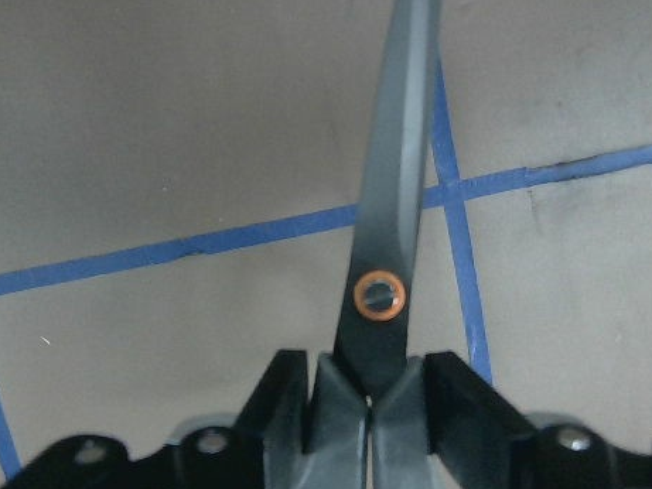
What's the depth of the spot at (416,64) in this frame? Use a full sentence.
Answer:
The distance between the lens and the spot at (416,64) is 15.1 centimetres.
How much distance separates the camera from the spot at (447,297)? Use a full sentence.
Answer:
The camera is separated from the spot at (447,297) by 32.4 centimetres.
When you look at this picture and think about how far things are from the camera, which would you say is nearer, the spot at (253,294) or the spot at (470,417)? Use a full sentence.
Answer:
Comparing how far the spot at (253,294) and the spot at (470,417) are from the camera, the nearer is the spot at (470,417).
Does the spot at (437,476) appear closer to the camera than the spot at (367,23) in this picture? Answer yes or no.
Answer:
yes
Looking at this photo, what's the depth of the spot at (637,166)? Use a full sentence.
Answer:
The spot at (637,166) has a depth from the camera of 31.6 centimetres.
